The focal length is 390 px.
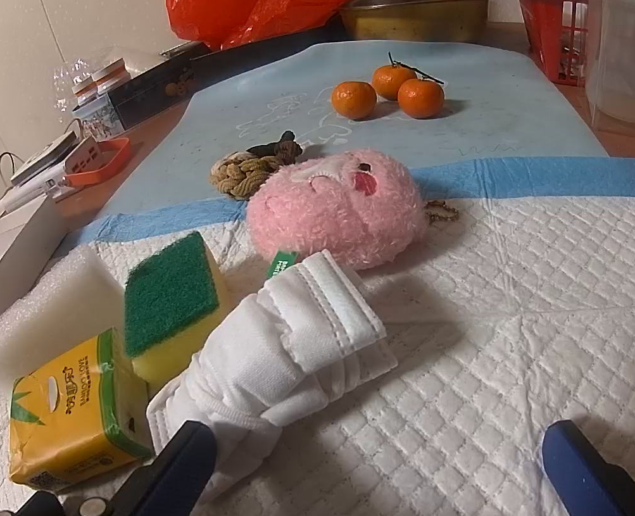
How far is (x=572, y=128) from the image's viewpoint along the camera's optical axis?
0.735 feet

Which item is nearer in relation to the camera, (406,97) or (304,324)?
(304,324)

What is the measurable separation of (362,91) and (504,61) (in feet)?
0.632

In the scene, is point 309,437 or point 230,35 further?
point 230,35

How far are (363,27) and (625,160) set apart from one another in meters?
0.310

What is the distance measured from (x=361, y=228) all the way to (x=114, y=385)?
111mm

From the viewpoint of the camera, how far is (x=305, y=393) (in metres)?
0.115

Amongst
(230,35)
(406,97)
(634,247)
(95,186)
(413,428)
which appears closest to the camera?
(413,428)

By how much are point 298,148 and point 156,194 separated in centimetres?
13.1

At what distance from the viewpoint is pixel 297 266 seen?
12.8cm

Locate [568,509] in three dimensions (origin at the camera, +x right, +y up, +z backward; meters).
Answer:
(0.062, -0.063, -0.069)

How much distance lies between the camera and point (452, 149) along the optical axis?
0.750 feet

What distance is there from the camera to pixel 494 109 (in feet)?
0.861

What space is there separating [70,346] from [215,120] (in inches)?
11.68

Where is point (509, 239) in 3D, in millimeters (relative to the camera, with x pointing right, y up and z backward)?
(85, 10, -160)

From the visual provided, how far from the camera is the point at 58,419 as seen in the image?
0.398ft

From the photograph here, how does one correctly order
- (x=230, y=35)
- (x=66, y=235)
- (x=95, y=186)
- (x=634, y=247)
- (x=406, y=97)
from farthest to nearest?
(x=230, y=35) → (x=95, y=186) → (x=66, y=235) → (x=406, y=97) → (x=634, y=247)

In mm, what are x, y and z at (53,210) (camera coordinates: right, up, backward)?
(-235, 50, -287)

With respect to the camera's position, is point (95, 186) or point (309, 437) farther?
point (95, 186)

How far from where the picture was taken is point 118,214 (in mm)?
276

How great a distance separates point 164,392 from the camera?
4.95 inches

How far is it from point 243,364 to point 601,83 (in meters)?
0.293

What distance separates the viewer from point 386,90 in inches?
11.65
